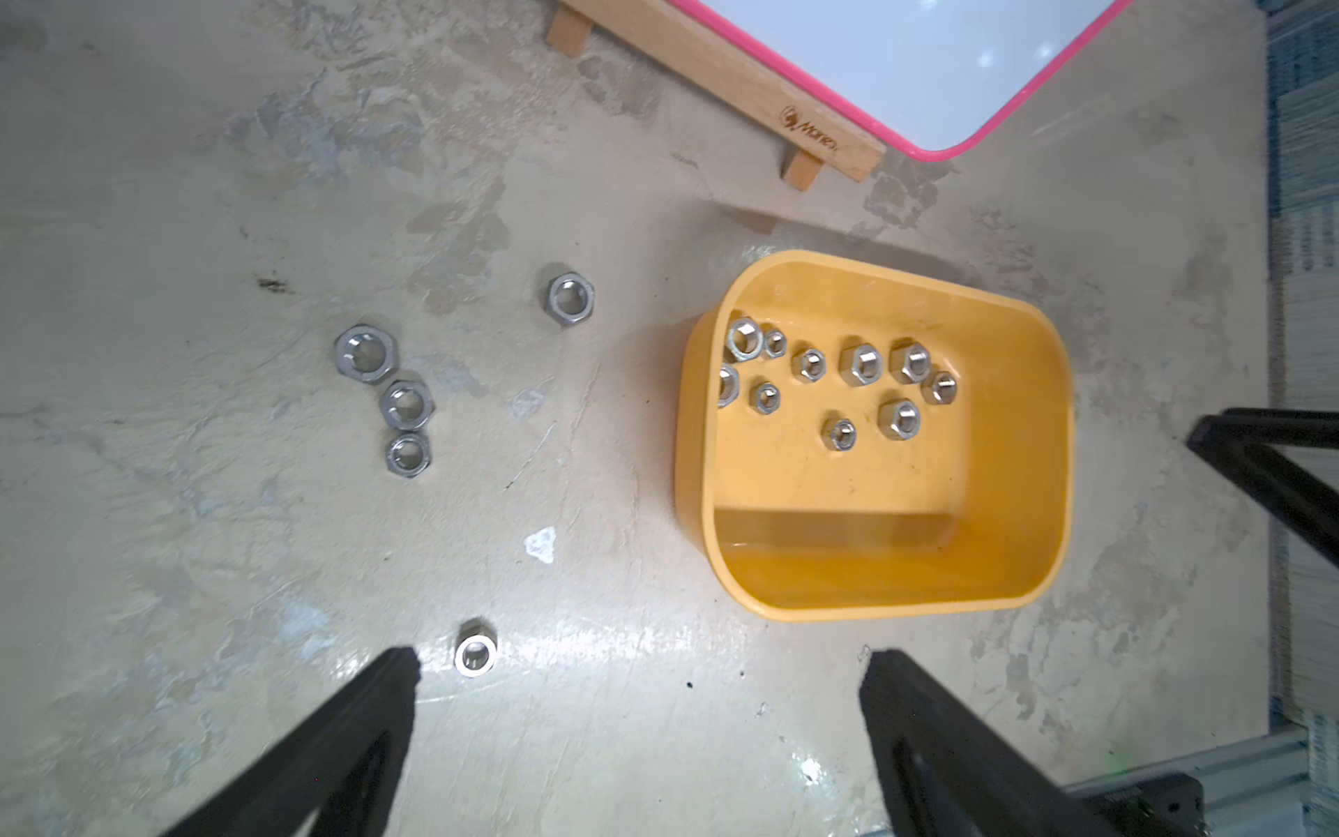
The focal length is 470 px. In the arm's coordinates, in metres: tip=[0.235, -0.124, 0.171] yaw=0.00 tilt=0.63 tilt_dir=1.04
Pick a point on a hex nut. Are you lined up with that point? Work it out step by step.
Hex nut: pixel (862, 361)
Going straight down, the gripper lands at: (542, 530)
Offset right in the picture ≈ 0.203 m
Offset up in the picture ≈ 0.092 m
Picture right, in the arm's axes = (cos(yaw), sin(yaw)) = (cos(0.00), sin(0.00)) = (1.000, 0.000)
Picture up, in the arm's axes = (-sin(yaw), cos(yaw)) = (0.000, 1.000)
Move = offset right · picture right + offset up · picture up = 0.203 · (1.000, 0.000) + 0.092 · (0.000, 1.000) = (0.203, 0.092) m
Goal = tip + move = (0.235, -0.124) + (0.203, 0.092) = (0.438, -0.032) m
Distance to move = √(0.203² + 0.092²) = 0.223 m
Lined up (within 0.02 m)? 0.223 ≥ 0.02, so no
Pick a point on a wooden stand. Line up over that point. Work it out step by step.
Wooden stand: pixel (830, 141)
Going straight down, the gripper lands at: (542, 530)
Offset right in the picture ≈ 0.136 m
Offset up in the picture ≈ 0.189 m
Picture right, in the arm's axes = (cos(yaw), sin(yaw)) = (cos(0.00), sin(0.00)) = (1.000, 0.000)
Picture up, in the arm's axes = (-sin(yaw), cos(yaw)) = (0.000, 1.000)
Move = offset right · picture right + offset up · picture up = 0.136 · (1.000, 0.000) + 0.189 · (0.000, 1.000) = (0.136, 0.189) m
Goal = tip + move = (0.235, -0.124) + (0.136, 0.189) = (0.371, 0.065) m
Distance to move = √(0.136² + 0.189²) = 0.233 m
Lined up before moving (within 0.02 m)? 0.233 ≥ 0.02, so no
